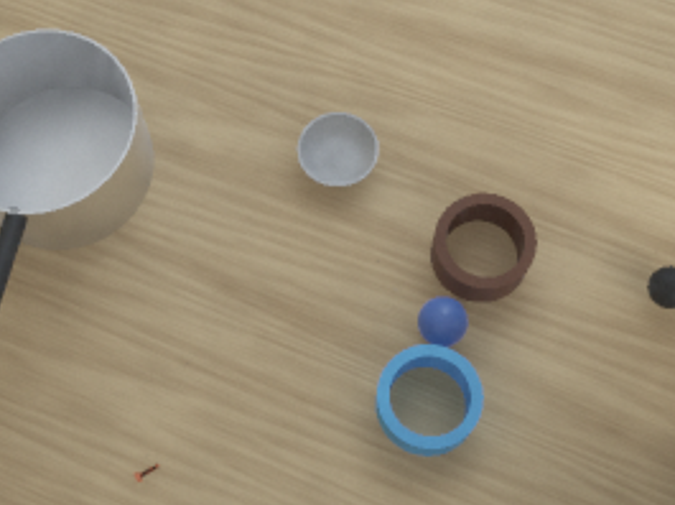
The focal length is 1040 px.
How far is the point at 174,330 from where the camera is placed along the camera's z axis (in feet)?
3.45

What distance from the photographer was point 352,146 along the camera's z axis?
111.1cm

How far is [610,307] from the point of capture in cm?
105.8

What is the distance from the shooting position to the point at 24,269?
1074 millimetres

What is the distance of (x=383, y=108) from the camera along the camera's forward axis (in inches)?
44.49

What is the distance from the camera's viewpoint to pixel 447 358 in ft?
3.26
